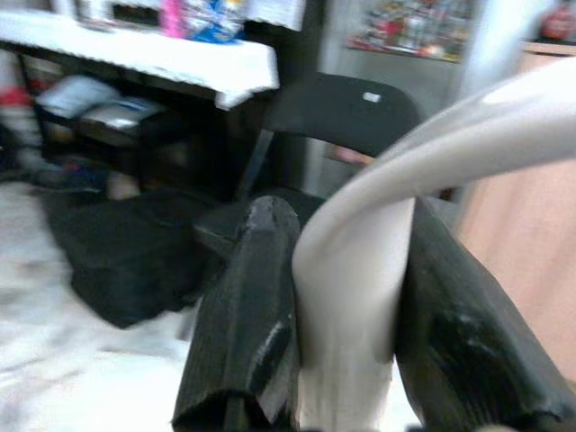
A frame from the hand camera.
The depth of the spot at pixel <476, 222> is 0.91 metres.
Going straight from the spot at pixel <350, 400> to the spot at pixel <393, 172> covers 0.05 metres.
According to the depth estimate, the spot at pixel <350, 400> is 0.08 metres from the camera.
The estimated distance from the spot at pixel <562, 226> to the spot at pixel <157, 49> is 1.15 metres.
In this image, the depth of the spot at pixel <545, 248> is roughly 0.88 metres.
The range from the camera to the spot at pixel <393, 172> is 0.07 metres.
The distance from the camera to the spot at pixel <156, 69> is 1.07 metres.
